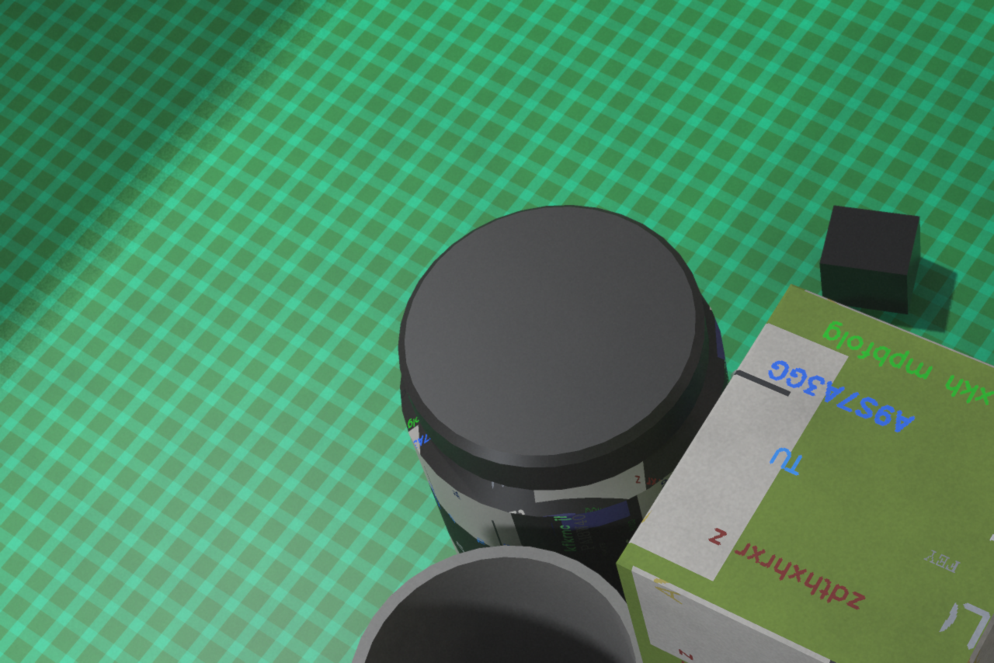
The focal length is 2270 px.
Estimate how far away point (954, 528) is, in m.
0.437
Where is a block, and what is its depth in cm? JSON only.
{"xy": [870, 258], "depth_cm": 66.2}
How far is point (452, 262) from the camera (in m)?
0.549
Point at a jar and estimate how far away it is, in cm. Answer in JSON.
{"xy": [556, 380], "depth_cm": 52.6}
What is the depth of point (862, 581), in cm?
43.5
